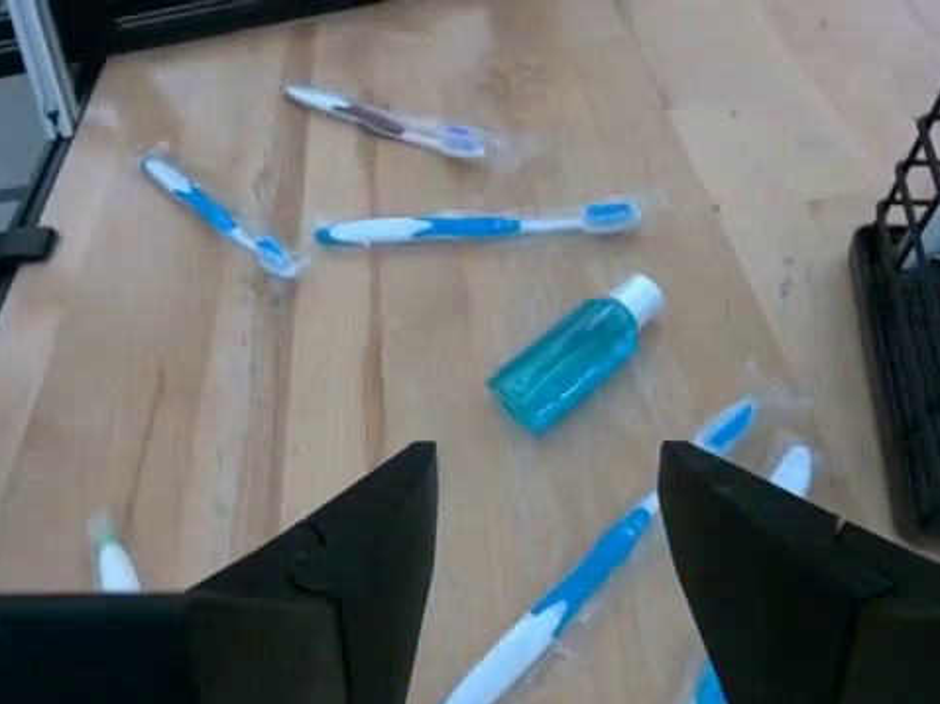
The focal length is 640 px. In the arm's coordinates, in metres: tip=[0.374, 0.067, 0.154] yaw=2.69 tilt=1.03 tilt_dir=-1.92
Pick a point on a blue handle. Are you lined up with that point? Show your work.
Blue handle: pixel (573, 590)
Spot straight below the gripper: (588, 662)
Offset right in the image ≈ -0.004 m
Offset up in the image ≈ 0.024 m
Image right, in the arm's axes = (cos(yaw), sin(yaw)) = (cos(2.69), sin(2.69)) = (-0.900, 0.436)
Image up, in the arm's axes = (-sin(yaw), cos(yaw)) = (-0.436, -0.900)
Move = offset right * image right + offset up * image up = -0.004 * (-0.900, 0.436) + 0.024 * (-0.436, -0.900) = (-0.007, -0.023) m
Target = tip + move = (0.374, 0.067) + (-0.007, -0.023) = (0.367, 0.044) m
Distance to move = sqrt((-0.007)^2 + (-0.023)^2) = 0.024 m
Lined up (within 0.02 m)? 0.024 >= 0.02, so no
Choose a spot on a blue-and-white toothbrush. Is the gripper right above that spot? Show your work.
Blue-and-white toothbrush: pixel (608, 217)
Spot straight below the gripper: (588, 662)
Offset right in the image ≈ 0.031 m
Offset up in the image ≈ 0.209 m
Image right, in the arm's axes = (cos(yaw), sin(yaw)) = (cos(2.69), sin(2.69)) = (-0.900, 0.436)
Image up, in the arm's axes = (-sin(yaw), cos(yaw)) = (-0.436, -0.900)
Move = offset right * image right + offset up * image up = 0.031 * (-0.900, 0.436) + 0.209 * (-0.436, -0.900) = (-0.119, -0.175) m
Target = tip + move = (0.374, 0.067) + (-0.119, -0.175) = (0.255, -0.108) m
Distance to move = sqrt((-0.119)^2 + (-0.175)^2) = 0.212 m
Lined up (within 0.02 m)? 0.212 >= 0.02, so no
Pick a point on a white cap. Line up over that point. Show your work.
White cap: pixel (638, 293)
Spot straight below the gripper: (588, 662)
Offset right in the image ≈ 0.037 m
Offset up in the image ≈ 0.150 m
Image right, in the arm's axes = (cos(yaw), sin(yaw)) = (cos(2.69), sin(2.69)) = (-0.900, 0.436)
Image up, in the arm's axes = (-sin(yaw), cos(yaw)) = (-0.436, -0.900)
Move = offset right * image right + offset up * image up = 0.037 * (-0.900, 0.436) + 0.150 * (-0.436, -0.900) = (-0.099, -0.119) m
Target = tip + move = (0.374, 0.067) + (-0.099, -0.119) = (0.275, -0.052) m
Distance to move = sqrt((-0.099)^2 + (-0.119)^2) = 0.155 m
Lined up already (within 0.02 m)? 0.155 >= 0.02, so no
